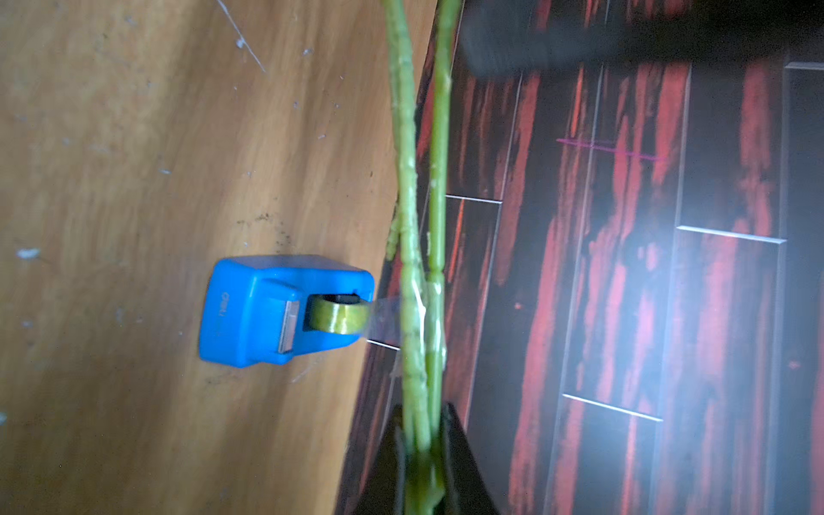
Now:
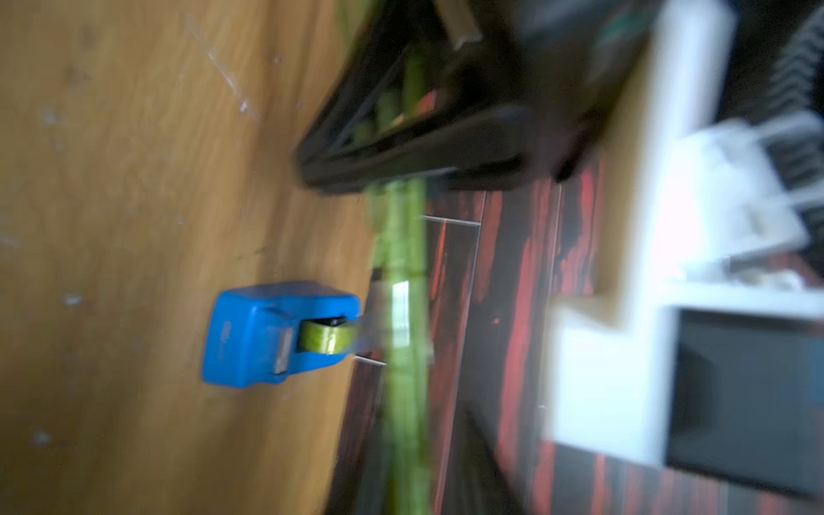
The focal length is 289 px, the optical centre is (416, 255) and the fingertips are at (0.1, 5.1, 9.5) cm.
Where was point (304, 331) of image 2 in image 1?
[312, 307]
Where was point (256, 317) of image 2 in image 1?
[258, 289]
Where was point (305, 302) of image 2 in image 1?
[314, 276]
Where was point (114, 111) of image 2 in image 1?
[70, 16]
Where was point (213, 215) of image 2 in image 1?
[207, 168]
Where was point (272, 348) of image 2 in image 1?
[276, 324]
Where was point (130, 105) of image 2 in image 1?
[93, 11]
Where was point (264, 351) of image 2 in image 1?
[268, 327]
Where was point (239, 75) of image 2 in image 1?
[233, 2]
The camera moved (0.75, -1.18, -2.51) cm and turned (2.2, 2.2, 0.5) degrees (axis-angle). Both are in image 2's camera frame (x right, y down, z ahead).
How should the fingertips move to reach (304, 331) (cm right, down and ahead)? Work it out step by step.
In image 1: (312, 307)
Lens distortion: small, but non-square pixels can throw off triangulation
Estimated depth ≈ 20.8 cm
Right of the camera ≈ -8.1 cm
Down from the camera ≈ 5.1 cm
Offset = (right, down, depth) - fingertips = (-8.1, 5.1, 20.8) - (0.1, 5.1, 9.5) = (-8.2, 0.0, 11.3) cm
Would closing now pinch that exact spot? no
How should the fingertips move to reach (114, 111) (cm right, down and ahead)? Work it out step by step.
In image 1: (70, 16)
Lens distortion: small
Without the rotation = (70, 16) rotated by (-2.2, -2.2, -0.5) degrees = (51, 26)
Shift in y = 26 - 111 = -85 px
Pixels from centre = 26 - 255 = -229 px
Depth = (focal length × move down - pixels from centre × move ahead) / shift = (289 × (-1.18) - (-229) × (-2.51)) / (-85) = (-341.02 - 574.79) / (-85) = -915.81 / (-85) = 10.8 cm
Right of the camera ≈ -11.4 cm
Down from the camera ≈ -5.0 cm
Offset = (right, down, depth) - fingertips = (-11.4, -5.0, 10.8) - (0.1, 5.1, 9.5) = (-11.5, -10.1, 1.3) cm
Would closing now pinch that exact spot? no
